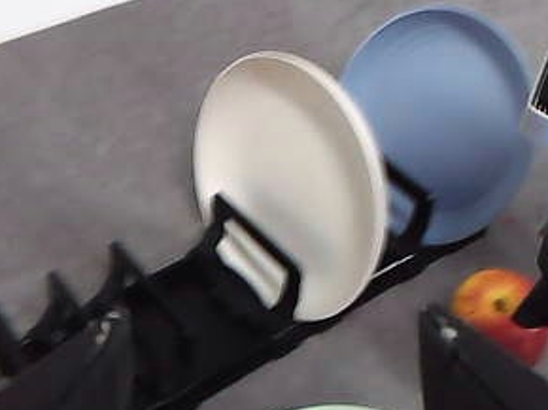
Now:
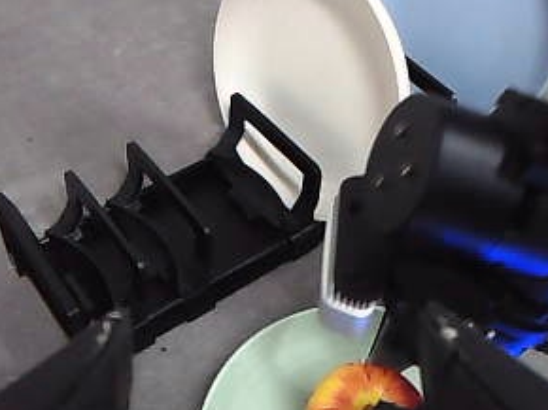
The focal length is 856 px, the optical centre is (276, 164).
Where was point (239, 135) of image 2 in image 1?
[219, 234]
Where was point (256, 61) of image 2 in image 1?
[236, 162]
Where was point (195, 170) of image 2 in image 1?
[177, 269]
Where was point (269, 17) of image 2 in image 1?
[250, 121]
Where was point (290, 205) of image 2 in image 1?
[271, 304]
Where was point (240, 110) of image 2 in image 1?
[221, 210]
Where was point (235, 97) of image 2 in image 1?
[216, 197]
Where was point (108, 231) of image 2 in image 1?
hidden
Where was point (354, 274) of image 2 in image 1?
moved
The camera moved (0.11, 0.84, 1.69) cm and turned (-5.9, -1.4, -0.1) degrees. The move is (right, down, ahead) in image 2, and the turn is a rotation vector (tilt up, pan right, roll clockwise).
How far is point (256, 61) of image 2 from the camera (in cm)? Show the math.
Same point in image 1: (236, 162)
Lens distortion: small
Corrected for the turn = (236, 162) rotated by (5.9, 1.4, 0.1) degrees = (257, 74)
Disparity in y = 74 − 61 = 13 px
Pixels from centre = 74 − 164 = -90 px
Depth = (focal length × move down − pixels from centre × move ahead) / disparity = (856 × 0.84 − (-90) × 1.69) / 13 = (719.04 − (-152.1)) / 13 = 871.14 / 13 = 67.0 cm
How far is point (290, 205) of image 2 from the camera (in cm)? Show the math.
Same point in image 1: (271, 304)
Lens distortion: small
Corrected for the turn = (271, 304) rotated by (5.9, 1.4, 0.1) degrees = (292, 215)
Disparity in y = 215 − 205 = 10 px
Pixels from centre = 215 − 164 = 51 px
Depth = (focal length × move down − pixels from centre × move ahead) / disparity = (856 × 0.84 − 51 × 1.69) / 10 = (719.04 − 86.19) / 10 = 632.85 / 10 = 63.3 cm
